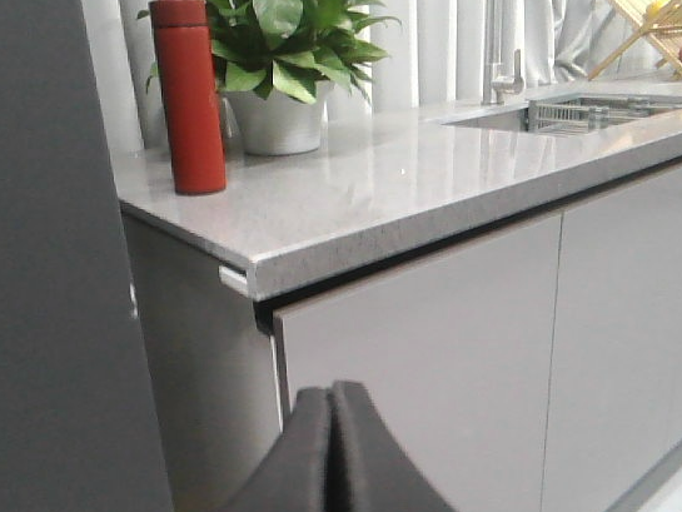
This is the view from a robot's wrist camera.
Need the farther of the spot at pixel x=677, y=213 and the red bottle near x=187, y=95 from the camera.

spot at pixel x=677, y=213

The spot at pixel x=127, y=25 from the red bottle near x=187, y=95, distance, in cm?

45.5

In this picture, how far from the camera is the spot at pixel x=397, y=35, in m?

1.491

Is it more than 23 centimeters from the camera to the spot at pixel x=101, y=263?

yes

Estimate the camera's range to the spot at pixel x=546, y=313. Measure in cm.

94.2

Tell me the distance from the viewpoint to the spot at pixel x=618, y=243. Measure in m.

1.041

